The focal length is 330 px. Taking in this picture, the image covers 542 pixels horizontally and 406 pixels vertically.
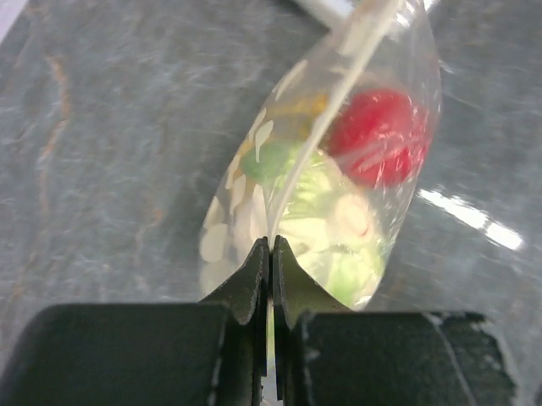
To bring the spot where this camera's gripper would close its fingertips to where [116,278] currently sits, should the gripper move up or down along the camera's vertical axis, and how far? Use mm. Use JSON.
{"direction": "down", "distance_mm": 64}

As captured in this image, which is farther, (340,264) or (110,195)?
(110,195)

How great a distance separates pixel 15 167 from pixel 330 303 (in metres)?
0.432

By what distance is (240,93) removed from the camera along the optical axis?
36.3 centimetres

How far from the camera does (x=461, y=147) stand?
1.144 feet

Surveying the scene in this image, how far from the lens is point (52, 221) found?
37.0cm

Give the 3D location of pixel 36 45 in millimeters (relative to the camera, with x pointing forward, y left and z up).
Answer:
(377, 274, 183)

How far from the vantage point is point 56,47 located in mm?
375

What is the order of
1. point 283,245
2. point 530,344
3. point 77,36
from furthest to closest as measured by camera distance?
1. point 77,36
2. point 530,344
3. point 283,245

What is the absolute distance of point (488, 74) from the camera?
0.349m

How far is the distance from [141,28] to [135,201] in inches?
7.73

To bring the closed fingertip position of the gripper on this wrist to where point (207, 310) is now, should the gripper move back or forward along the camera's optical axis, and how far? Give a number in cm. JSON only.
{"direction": "back", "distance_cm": 11.5}

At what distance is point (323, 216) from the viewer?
196 mm

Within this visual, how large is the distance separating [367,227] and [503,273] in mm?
233

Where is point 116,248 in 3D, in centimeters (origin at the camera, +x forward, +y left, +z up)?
(36.5, 17.6, -4.9)

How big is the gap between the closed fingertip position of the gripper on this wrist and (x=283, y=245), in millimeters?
15

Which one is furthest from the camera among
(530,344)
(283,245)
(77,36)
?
(77,36)

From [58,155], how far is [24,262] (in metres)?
0.127

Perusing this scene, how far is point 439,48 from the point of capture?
353 mm

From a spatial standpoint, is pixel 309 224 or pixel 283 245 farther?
pixel 309 224

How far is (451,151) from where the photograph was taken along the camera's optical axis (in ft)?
1.145

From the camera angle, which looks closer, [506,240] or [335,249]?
[335,249]

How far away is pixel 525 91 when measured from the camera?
0.347m

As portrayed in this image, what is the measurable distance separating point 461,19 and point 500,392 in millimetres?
428

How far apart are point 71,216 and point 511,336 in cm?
48.9

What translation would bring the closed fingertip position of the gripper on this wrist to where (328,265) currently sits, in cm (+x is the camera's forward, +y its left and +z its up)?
(3.6, -3.1, -1.5)

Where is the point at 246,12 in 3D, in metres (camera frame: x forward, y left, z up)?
(0.365, 0.033, 0.213)
